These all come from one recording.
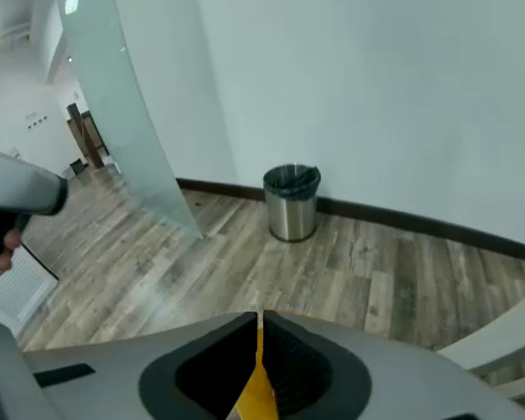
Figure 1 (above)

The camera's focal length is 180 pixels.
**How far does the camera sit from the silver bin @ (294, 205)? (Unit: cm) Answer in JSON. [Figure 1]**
{"result_cm": 75.9}

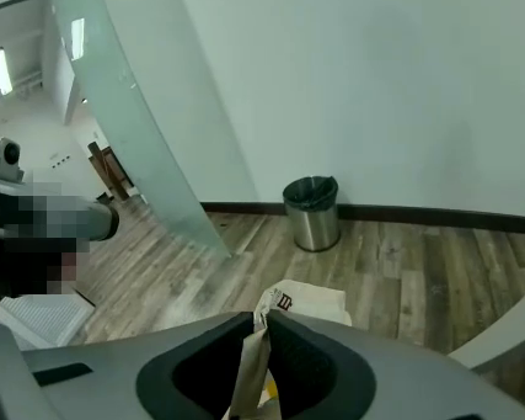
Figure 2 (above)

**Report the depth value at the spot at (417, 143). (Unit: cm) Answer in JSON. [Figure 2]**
{"result_cm": 61.3}

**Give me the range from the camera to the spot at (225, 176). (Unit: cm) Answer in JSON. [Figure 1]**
{"result_cm": 119.3}

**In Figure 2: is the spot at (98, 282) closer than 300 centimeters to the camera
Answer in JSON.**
{"result": true}

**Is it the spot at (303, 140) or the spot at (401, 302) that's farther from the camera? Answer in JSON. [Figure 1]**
{"result": "spot at (303, 140)"}

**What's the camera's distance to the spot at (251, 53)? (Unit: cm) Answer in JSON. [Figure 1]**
{"result_cm": 67.7}

